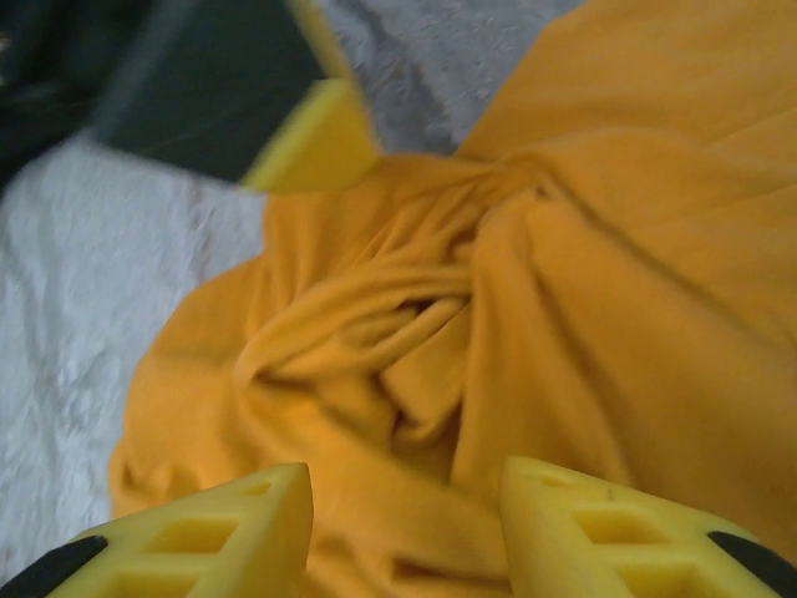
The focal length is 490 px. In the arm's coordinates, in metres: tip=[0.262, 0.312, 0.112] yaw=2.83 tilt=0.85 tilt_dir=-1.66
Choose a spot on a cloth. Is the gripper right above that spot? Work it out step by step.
Cloth: pixel (565, 293)
Where the gripper would land: (448, 486)
Error right in the picture ≈ 0.039 m
Error up in the picture ≈ 0.055 m
Picture right, in the arm's axes = (cos(yaw), sin(yaw)) = (cos(2.83), sin(2.83)) = (-0.952, 0.307)
Picture up, in the arm's axes = (-sin(yaw), cos(yaw)) = (-0.307, -0.952)
Move = error right × picture right + error up × picture up = 0.039 × (-0.952, 0.307) + 0.055 × (-0.307, -0.952) = (-0.054, -0.040) m
Target = tip + move = (0.262, 0.312) + (-0.054, -0.040) = (0.208, 0.272) m
Distance to move = √((-0.054)² + (-0.040)²) = 0.067 m
Lined up (within 0.02 m)? 0.067 ≥ 0.02, so no
